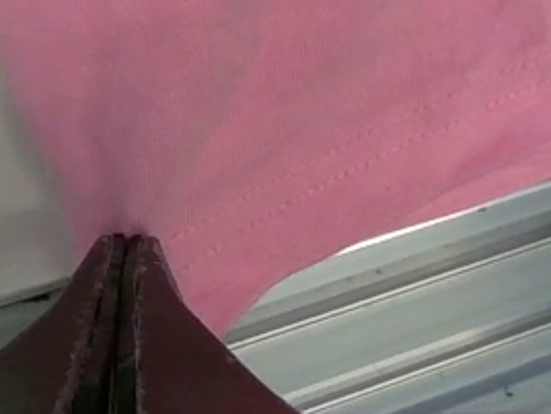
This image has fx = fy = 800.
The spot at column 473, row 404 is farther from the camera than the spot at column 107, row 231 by 3.2 inches.
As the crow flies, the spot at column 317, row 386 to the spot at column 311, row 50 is 3.8 inches.
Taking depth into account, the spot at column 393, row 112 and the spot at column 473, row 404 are 4.2 inches apart.
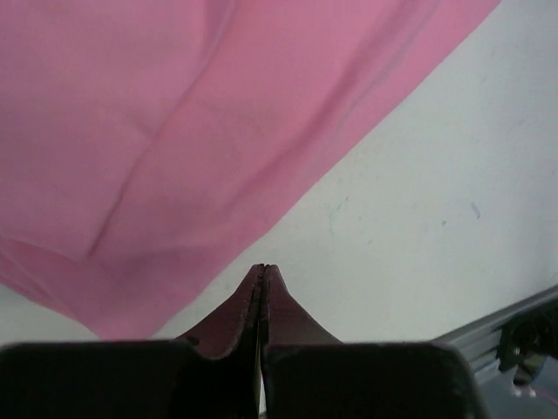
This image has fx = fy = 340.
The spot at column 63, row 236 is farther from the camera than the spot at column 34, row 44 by 0.9 inches.
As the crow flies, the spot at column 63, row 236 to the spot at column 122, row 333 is 2.5 inches.
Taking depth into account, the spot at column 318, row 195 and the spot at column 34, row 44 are 6.3 inches apart.
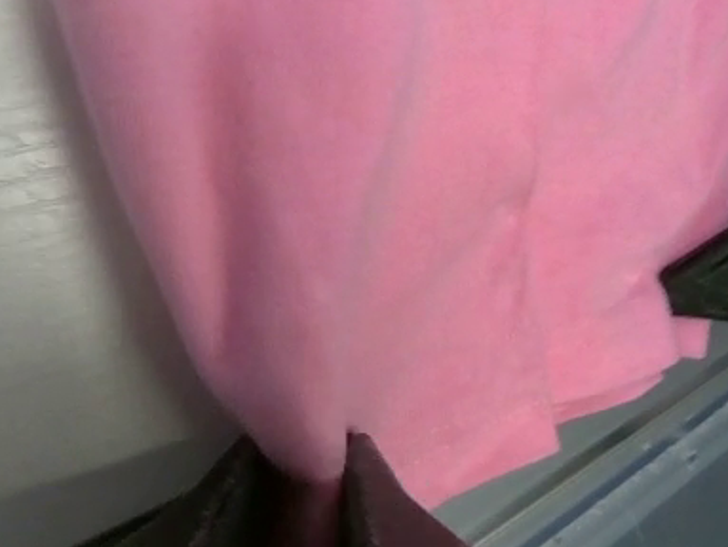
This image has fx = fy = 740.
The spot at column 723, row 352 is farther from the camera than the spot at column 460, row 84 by 5.4 inches.
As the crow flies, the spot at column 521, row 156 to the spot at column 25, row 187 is 4.1 inches.
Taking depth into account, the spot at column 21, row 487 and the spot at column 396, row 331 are 3.0 inches apart.
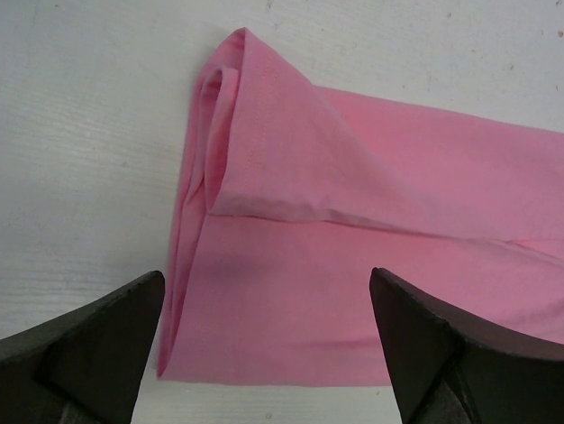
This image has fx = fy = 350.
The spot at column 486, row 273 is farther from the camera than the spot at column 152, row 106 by 3.5 inches.
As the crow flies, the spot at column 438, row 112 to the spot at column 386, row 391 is 8.5 inches.
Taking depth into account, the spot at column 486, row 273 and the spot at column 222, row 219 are 8.9 inches apart.
